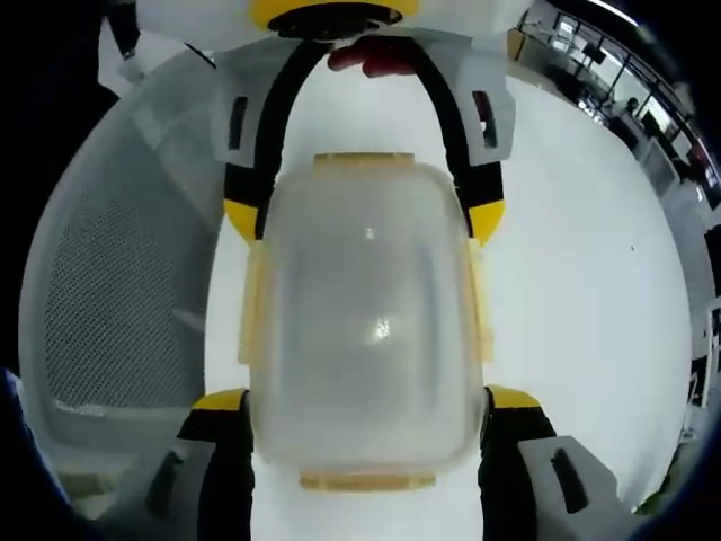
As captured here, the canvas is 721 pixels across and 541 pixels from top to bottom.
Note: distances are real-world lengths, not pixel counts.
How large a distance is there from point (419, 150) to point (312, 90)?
0.22m

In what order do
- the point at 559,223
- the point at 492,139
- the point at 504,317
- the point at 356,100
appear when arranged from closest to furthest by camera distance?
the point at 492,139, the point at 504,317, the point at 559,223, the point at 356,100

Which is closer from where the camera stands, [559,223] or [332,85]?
[559,223]

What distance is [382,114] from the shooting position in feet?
0.85

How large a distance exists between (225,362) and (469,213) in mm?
211

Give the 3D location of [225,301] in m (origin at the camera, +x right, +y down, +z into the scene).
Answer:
(-0.121, 0.021, 0.182)

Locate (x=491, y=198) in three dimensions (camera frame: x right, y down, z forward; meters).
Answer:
(0.071, -0.044, 0.114)

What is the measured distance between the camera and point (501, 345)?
169 mm

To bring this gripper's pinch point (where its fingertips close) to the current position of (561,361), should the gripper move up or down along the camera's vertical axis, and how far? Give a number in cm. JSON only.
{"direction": "down", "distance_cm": 2.5}

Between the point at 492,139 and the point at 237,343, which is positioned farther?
the point at 237,343

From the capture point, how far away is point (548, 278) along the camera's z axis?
18.7cm

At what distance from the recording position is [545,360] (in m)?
0.16

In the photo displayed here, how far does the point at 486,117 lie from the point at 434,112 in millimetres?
245

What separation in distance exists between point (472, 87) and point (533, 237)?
192 millimetres

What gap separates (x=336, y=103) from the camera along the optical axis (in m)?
0.27

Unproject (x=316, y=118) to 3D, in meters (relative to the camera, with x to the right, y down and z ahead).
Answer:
(-0.063, -0.207, 0.257)

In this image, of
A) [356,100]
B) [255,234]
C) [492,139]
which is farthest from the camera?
[356,100]

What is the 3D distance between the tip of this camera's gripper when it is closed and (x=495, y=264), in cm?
14.1

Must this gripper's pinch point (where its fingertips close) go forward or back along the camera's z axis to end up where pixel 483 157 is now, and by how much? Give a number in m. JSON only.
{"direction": "back", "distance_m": 0.032}

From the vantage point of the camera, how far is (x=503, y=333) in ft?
0.57

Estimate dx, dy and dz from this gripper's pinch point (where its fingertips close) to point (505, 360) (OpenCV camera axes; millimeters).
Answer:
(106, 13, 38)

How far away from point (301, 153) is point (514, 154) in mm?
273

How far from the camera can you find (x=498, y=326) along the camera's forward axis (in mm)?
174

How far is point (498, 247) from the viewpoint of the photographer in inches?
7.78

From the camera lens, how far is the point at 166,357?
14.7cm

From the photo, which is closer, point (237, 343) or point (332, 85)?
point (237, 343)

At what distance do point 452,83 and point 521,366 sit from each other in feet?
0.68
